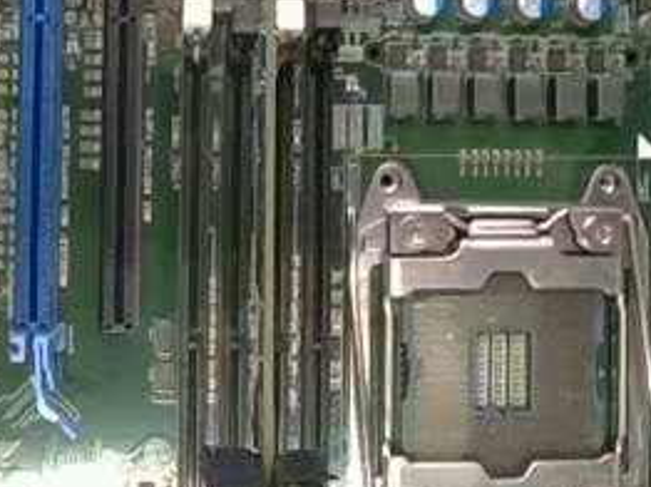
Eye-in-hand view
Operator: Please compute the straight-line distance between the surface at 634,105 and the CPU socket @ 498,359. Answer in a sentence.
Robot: The actual distance between the surface at 634,105 and the CPU socket @ 498,359 is close to 7.4 cm.
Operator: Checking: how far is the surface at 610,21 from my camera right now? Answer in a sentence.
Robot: The z-distance from the camera to the surface at 610,21 is 25.5 cm.
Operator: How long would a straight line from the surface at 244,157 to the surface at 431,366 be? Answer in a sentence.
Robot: The surface at 244,157 and the surface at 431,366 are 7.0 cm apart.
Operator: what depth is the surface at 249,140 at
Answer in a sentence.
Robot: The z-distance from the camera to the surface at 249,140 is 24.3 cm.
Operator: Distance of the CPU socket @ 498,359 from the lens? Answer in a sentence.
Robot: The range from the camera to the CPU socket @ 498,359 is 25.6 cm.
